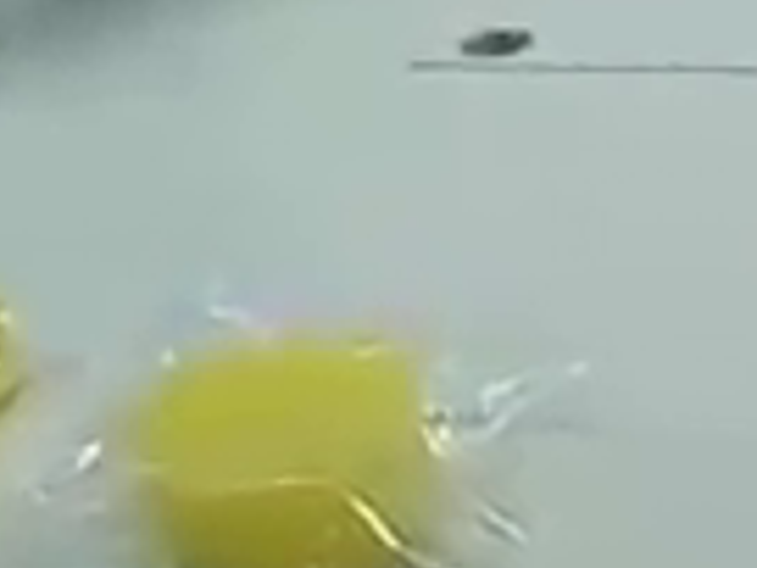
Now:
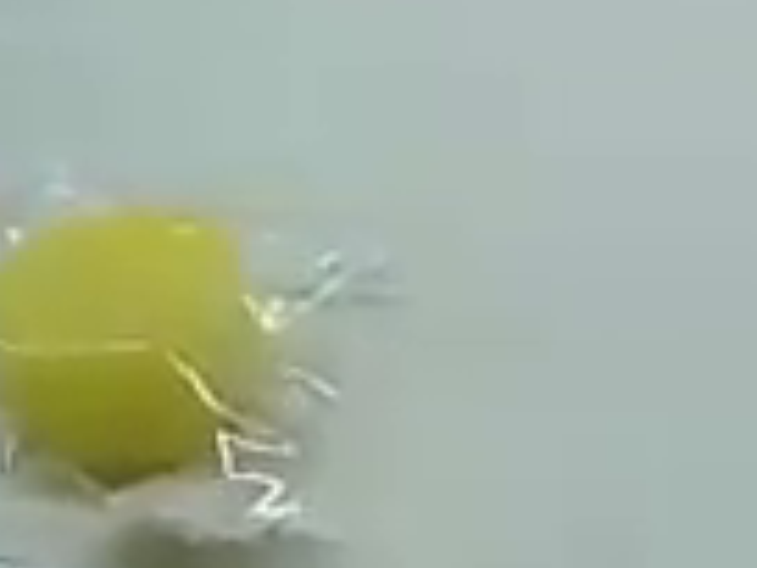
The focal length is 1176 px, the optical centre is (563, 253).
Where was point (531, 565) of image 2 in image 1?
out of view
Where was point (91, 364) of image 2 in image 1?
[258, 499]
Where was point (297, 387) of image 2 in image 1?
[482, 526]
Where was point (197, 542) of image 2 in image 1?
out of view
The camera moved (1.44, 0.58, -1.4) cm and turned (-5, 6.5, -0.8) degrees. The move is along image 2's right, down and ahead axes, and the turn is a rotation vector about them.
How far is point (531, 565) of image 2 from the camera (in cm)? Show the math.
Match in image 1: out of view, so can't triangulate
Depth by eye ≈ 26.2 cm
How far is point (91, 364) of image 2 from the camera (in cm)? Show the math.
Match in image 1: (258, 499)
Lens distortion: too large to triangulate
Depth by eye ≈ 27.2 cm
